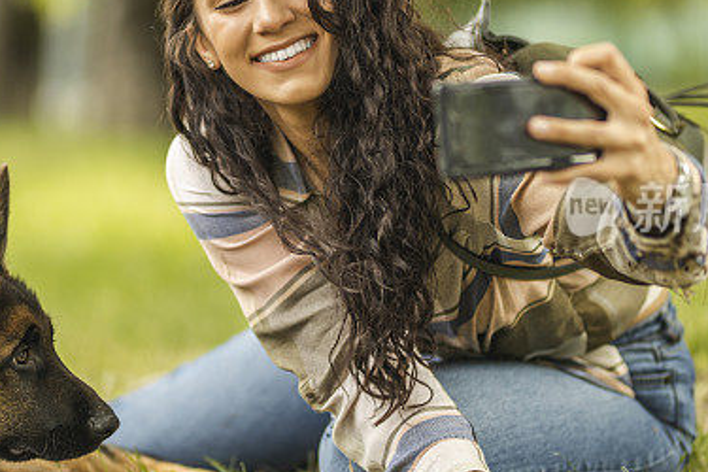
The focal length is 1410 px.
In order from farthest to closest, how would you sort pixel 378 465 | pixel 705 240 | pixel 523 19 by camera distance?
pixel 523 19 → pixel 378 465 → pixel 705 240

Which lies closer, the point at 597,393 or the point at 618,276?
the point at 618,276

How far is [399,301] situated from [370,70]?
55 centimetres

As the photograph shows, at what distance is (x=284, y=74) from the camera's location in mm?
3356

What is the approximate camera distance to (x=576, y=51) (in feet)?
8.95

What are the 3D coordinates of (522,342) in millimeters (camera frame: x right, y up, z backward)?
(456, -291, -3911)

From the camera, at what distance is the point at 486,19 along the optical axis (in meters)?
3.52

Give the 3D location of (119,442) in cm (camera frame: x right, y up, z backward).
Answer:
(-75, -66, -449)

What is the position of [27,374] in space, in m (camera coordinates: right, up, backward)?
(-0.81, -0.34, -3.43)

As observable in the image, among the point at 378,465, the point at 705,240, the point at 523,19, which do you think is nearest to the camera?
the point at 705,240

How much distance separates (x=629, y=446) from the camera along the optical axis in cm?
390

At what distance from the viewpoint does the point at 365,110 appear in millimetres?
3327

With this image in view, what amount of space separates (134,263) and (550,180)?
547cm

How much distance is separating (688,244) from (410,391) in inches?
32.0

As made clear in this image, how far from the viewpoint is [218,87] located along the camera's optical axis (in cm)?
352

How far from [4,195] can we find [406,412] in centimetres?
118

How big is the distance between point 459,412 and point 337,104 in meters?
0.82

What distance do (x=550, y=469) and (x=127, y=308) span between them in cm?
359

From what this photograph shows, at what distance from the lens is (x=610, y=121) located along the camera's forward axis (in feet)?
8.77

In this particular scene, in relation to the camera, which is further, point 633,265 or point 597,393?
point 597,393

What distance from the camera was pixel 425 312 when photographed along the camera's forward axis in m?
3.44

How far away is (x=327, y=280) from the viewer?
346cm
